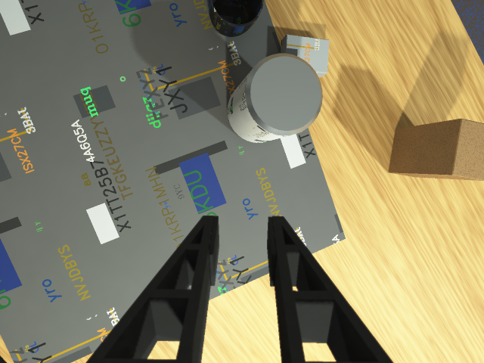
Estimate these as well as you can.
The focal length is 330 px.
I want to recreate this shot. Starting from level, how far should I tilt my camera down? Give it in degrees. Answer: 78
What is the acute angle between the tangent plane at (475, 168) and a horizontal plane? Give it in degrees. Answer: 0
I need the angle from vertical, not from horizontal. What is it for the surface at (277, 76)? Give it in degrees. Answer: 90
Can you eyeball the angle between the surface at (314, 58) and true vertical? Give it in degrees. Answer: 90
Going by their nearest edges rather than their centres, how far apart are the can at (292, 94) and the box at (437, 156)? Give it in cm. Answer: 15.4
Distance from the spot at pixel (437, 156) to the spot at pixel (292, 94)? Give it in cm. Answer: 18.9
